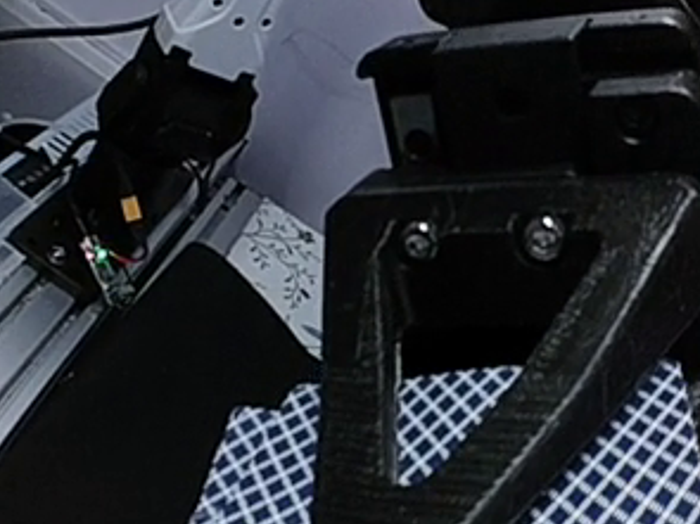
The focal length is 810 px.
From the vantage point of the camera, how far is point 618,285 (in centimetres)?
10.7

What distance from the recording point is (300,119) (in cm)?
75.4

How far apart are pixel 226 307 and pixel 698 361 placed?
17.89 inches

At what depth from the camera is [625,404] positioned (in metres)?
0.105

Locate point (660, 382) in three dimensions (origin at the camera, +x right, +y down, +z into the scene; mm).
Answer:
(44, 17, 107)

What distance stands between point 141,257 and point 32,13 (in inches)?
13.16

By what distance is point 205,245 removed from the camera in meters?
0.587

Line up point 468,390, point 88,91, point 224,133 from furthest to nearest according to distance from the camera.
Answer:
point 88,91
point 224,133
point 468,390

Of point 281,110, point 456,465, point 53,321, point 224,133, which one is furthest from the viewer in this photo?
point 281,110

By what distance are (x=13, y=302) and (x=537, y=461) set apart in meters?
0.434

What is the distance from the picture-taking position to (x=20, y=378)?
430mm

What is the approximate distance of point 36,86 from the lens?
2.080 feet

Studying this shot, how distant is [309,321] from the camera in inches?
24.75

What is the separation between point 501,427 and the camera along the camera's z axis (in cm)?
9.7

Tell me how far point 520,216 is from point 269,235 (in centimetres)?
57.2

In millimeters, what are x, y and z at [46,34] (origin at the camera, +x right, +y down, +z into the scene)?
(-265, -193, 649)

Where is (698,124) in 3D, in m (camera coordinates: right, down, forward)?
(0.055, -0.022, 0.118)

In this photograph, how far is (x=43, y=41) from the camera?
2.255 ft

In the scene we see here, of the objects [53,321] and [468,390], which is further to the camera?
[53,321]

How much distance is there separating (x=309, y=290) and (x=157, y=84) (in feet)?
0.795

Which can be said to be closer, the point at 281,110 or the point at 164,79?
the point at 164,79

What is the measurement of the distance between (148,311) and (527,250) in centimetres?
42.8

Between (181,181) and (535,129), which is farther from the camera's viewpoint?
(181,181)
